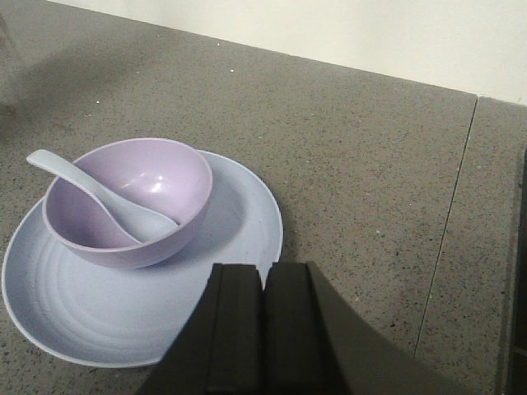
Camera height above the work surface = 29.7cm
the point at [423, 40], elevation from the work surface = 5.8cm
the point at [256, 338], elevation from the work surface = 21.9cm
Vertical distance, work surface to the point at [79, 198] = 4.6cm
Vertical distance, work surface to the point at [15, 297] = 2.7cm
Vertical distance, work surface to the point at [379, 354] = 22.4cm
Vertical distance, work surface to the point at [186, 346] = 22.0cm
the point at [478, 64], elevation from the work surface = 3.9cm
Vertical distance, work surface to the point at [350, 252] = 0.0cm
